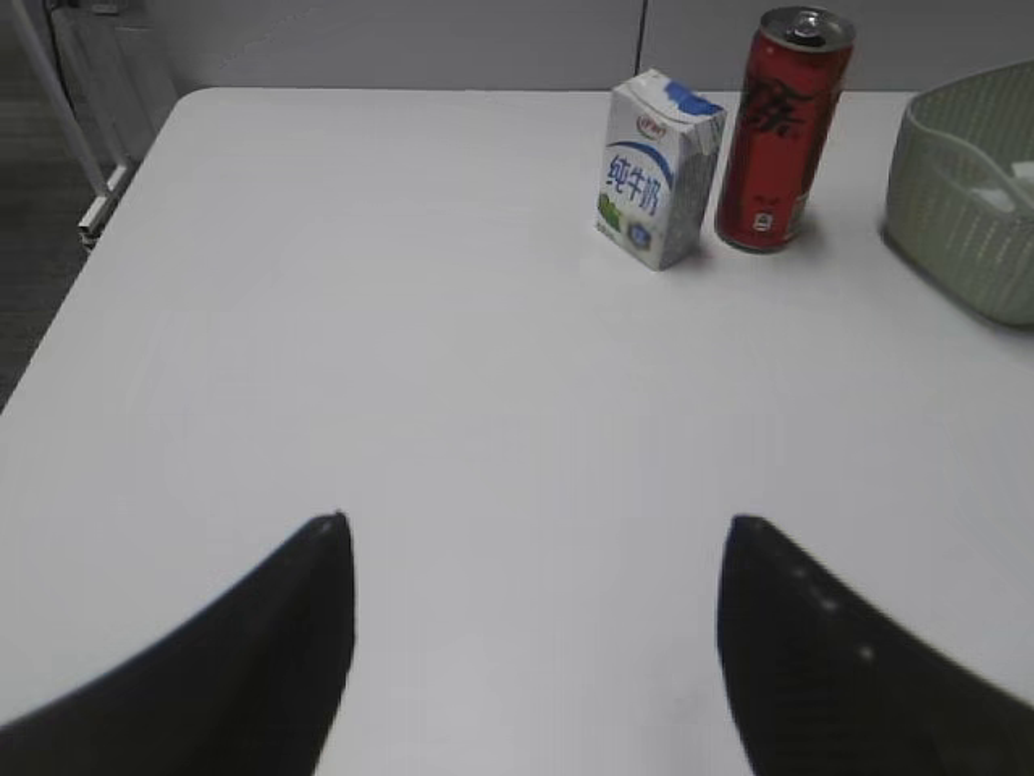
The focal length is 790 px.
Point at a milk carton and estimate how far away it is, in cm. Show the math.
Location: (663, 128)
Opposite edges: (638, 257), (673, 83)
Apparent size = sqrt((673 - 638)**2 + (257 - 83)**2) = 177 px
Actual size ~ 10.7 cm
Depth = focal length * actual size / apparent size = 790 * 10.7 / 177 = 47.8 cm
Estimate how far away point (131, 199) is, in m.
0.566
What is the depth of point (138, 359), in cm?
45.5
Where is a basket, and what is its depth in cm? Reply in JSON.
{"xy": [960, 210], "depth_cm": 45.8}
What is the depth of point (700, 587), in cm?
35.9
